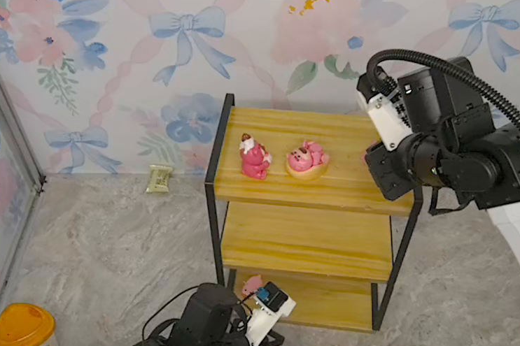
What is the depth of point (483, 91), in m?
0.44
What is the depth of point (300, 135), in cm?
80.9
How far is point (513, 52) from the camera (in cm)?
101.2
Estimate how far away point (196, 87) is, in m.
1.07
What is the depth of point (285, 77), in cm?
105.7
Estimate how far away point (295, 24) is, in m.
0.97
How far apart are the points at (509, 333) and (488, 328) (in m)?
0.04
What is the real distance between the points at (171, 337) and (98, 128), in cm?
63.6
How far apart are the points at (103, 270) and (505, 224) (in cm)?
80.2
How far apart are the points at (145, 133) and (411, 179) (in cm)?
73.0
